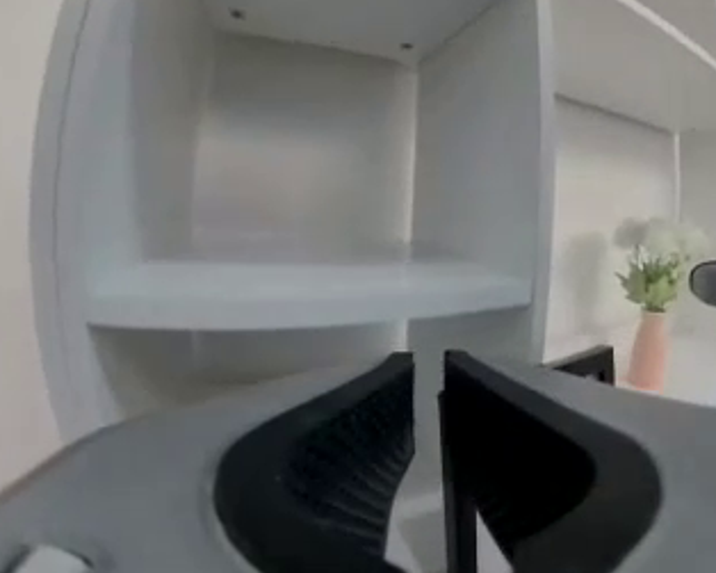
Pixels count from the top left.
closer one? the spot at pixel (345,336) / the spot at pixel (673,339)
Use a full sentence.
Of the spot at pixel (345,336) and the spot at pixel (673,339), nearest the camera position is the spot at pixel (345,336).
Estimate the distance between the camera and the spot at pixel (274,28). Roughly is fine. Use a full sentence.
Relative to the camera, the spot at pixel (274,28) sits at a depth of 30 cm.
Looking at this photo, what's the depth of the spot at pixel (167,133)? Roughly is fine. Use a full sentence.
Relative to the camera, the spot at pixel (167,133) sits at a depth of 26 cm.
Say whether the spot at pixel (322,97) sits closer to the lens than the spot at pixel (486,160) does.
no
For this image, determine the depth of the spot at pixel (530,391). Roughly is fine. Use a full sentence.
From where the picture was taken, the spot at pixel (530,391) is about 9 cm away.
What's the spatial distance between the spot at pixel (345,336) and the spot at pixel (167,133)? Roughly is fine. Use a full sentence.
The segment joining the spot at pixel (345,336) and the spot at pixel (167,133) has a length of 31 cm.
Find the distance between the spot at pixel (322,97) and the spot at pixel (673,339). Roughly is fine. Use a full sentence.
distance from the spot at pixel (322,97) to the spot at pixel (673,339) is roughly 87 cm
